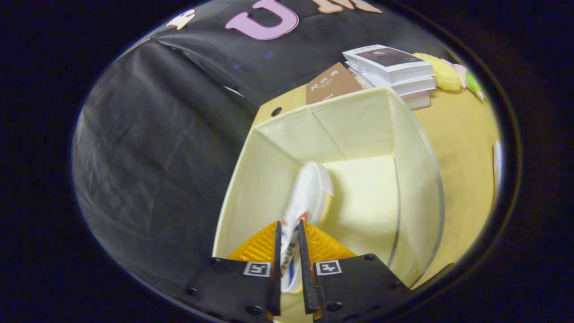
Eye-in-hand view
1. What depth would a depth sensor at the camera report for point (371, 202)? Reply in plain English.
Along the camera's viewing axis, point (371, 202) is 8.0 inches out.
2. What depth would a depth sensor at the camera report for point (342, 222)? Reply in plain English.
Along the camera's viewing axis, point (342, 222) is 8.7 inches out.
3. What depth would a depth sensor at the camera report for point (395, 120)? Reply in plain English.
Along the camera's viewing axis, point (395, 120) is 5.1 inches out.
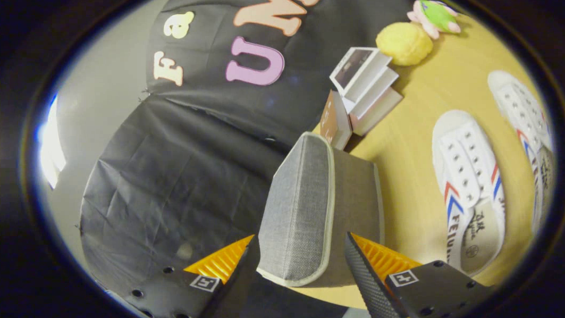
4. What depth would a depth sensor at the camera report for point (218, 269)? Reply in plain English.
Along the camera's viewing axis, point (218, 269) is 3.1 inches out.
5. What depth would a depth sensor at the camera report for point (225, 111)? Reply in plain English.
Along the camera's viewing axis, point (225, 111) is 43.0 inches out.
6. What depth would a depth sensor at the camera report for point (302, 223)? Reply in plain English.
Along the camera's viewing axis, point (302, 223) is 7.4 inches out.
